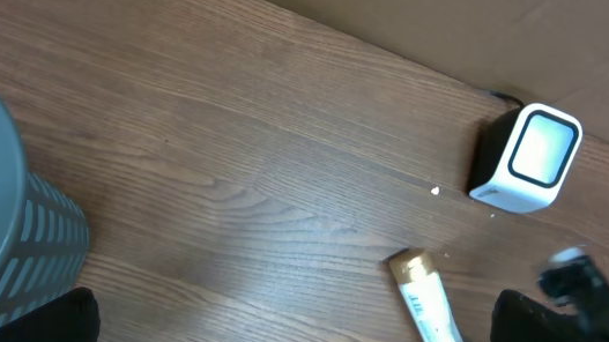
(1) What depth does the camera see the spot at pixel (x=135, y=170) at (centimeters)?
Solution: approximately 42.5 cm
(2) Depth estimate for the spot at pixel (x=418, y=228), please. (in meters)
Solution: approximately 0.492 m
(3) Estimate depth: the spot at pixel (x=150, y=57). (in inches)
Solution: approximately 18.0 in
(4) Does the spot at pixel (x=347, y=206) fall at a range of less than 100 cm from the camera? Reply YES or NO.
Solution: YES
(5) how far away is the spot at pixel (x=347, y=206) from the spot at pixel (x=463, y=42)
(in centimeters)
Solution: approximately 25.6 cm
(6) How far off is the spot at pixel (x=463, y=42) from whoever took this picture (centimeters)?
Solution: approximately 48.4 cm
